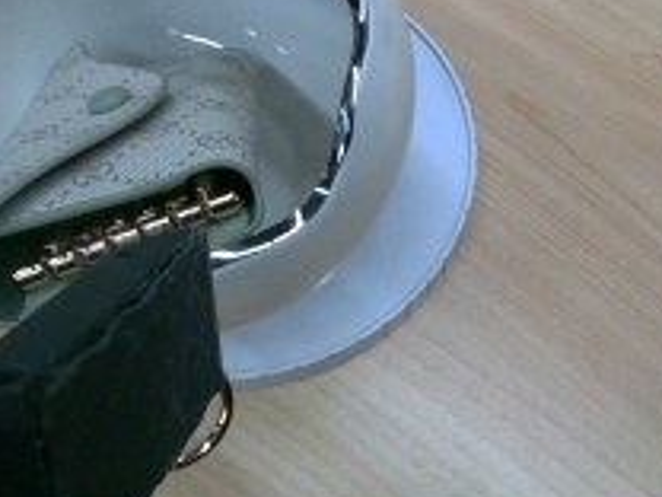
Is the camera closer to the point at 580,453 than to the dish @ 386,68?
No.
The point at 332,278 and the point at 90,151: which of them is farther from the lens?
The point at 332,278.
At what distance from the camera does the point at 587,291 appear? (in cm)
Approximately 23.9 cm.
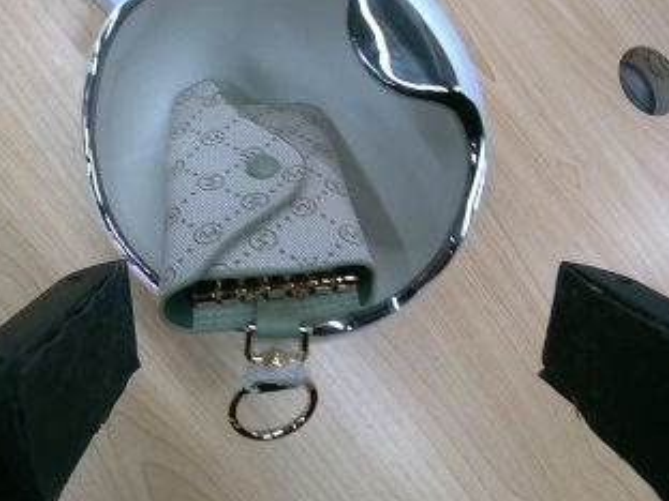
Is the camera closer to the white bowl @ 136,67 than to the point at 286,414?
Yes.
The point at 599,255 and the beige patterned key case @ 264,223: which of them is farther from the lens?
The point at 599,255.
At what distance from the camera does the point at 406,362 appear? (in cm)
Approximately 24.1 cm.
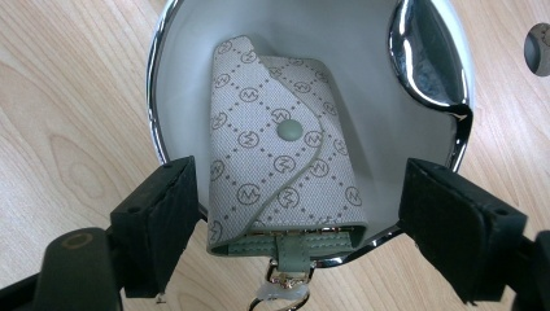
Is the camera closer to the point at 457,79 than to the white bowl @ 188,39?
Yes.
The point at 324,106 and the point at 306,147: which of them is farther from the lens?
The point at 324,106.
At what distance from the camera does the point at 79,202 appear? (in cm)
Approximately 16.9 cm.
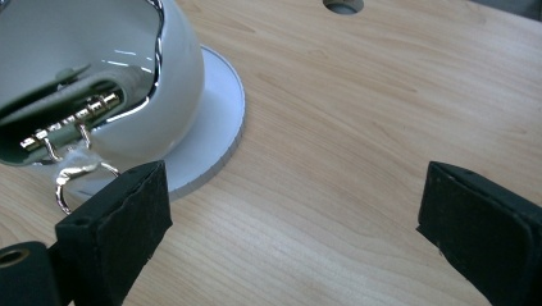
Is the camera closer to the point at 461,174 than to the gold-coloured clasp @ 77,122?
Yes.
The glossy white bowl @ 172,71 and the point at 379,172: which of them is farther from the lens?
The point at 379,172.
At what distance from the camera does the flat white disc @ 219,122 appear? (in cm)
Approximately 22.4 cm.
